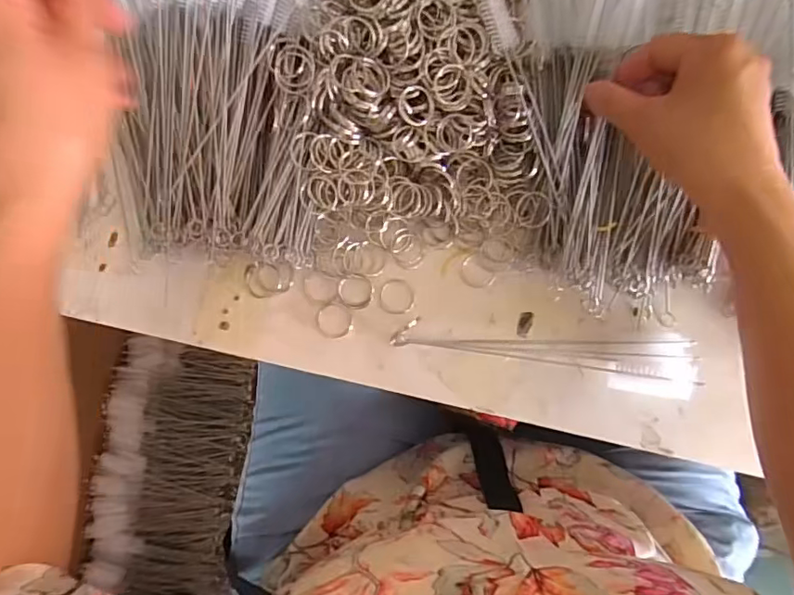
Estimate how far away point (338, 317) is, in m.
0.38
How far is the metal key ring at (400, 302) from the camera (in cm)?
38.1
